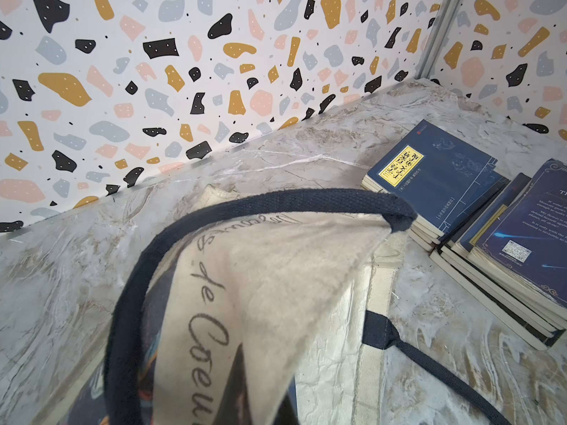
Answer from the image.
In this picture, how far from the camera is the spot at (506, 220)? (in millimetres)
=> ~330 millimetres
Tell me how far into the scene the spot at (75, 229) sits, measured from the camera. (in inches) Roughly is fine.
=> ~16 inches
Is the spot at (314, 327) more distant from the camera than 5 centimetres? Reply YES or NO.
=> YES
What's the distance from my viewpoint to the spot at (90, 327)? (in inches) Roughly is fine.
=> ~12 inches
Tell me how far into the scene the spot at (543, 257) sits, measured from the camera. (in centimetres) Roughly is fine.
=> ~30 centimetres
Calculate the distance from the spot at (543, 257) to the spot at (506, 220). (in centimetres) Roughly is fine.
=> ~5 centimetres
